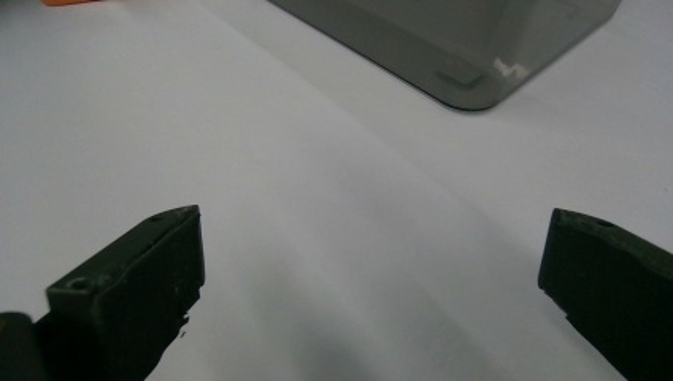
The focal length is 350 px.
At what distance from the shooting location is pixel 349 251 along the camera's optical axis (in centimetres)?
14.4

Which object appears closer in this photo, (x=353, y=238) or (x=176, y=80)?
(x=353, y=238)

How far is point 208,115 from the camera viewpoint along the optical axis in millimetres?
200

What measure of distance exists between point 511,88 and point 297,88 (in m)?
0.123

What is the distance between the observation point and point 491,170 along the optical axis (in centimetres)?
16.3

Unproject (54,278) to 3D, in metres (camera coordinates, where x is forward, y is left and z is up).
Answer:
(0.146, 0.120, -0.037)

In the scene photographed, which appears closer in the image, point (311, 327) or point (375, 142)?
point (311, 327)

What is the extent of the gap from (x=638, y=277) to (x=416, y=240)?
0.083 m

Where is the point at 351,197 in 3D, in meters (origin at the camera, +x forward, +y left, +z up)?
(0.160, -0.008, -0.003)

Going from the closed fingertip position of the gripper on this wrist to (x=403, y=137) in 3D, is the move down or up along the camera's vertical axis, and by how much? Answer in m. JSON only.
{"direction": "up", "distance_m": 0.036}

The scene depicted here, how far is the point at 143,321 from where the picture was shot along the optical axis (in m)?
0.064

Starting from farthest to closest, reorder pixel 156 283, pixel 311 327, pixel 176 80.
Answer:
pixel 176 80 → pixel 311 327 → pixel 156 283

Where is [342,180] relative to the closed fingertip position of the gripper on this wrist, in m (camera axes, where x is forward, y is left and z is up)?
(0.053, 0.006, 0.014)

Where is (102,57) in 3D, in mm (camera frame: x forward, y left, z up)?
(245, 167, 96)

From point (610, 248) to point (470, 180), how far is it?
9.1cm

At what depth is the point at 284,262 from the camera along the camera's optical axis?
0.143m

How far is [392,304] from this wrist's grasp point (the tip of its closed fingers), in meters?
0.041

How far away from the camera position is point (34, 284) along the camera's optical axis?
0.146 m

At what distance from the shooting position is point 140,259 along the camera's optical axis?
6.3 centimetres

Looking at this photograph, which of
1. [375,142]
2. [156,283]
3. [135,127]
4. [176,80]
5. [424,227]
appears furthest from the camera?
[176,80]

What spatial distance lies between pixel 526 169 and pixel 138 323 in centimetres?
16.4

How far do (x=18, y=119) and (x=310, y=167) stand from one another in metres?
0.190

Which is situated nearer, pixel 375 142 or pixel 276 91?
pixel 375 142

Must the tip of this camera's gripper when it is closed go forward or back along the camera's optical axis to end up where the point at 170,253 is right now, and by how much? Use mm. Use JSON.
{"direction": "back", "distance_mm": 41}

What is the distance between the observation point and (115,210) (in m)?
0.166

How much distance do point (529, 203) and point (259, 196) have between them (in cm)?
12.2

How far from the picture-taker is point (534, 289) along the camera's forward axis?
0.129 meters
